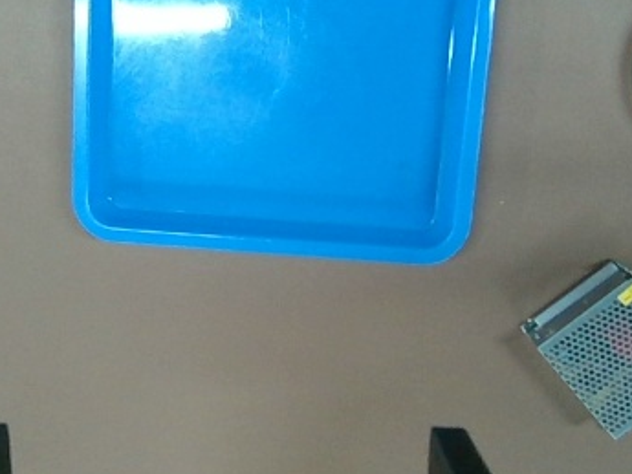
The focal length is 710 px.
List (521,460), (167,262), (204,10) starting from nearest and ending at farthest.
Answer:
(204,10) < (167,262) < (521,460)

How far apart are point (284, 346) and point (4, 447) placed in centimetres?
50.9

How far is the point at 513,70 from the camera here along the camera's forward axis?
596mm

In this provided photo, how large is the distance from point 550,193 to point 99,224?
15.20 inches

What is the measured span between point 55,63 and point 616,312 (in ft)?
1.687

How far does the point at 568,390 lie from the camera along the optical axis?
66.4 centimetres

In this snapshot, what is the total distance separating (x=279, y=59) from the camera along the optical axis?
590 millimetres

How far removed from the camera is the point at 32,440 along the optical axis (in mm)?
670

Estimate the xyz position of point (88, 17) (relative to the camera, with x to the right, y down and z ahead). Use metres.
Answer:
(-0.185, -0.179, 0.557)

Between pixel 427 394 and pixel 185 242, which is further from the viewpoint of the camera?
pixel 427 394

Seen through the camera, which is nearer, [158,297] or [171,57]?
[171,57]

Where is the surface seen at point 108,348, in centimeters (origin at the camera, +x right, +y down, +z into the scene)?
(-19.2, 10.3, 64.9)

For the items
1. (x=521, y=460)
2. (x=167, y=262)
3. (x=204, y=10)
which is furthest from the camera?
(x=521, y=460)

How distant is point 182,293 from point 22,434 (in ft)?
0.700

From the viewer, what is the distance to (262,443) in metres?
0.673

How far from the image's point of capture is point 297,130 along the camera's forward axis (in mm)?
604

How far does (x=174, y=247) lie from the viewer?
24.71 inches

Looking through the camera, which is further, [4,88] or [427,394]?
[427,394]

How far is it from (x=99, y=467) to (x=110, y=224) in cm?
24.7

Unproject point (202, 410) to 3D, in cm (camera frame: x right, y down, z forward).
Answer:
(-10.7, 16.2, 66.5)

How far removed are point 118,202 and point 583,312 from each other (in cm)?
40.6

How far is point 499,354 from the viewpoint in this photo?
65.6 centimetres

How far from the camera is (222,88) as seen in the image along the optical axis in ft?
1.950
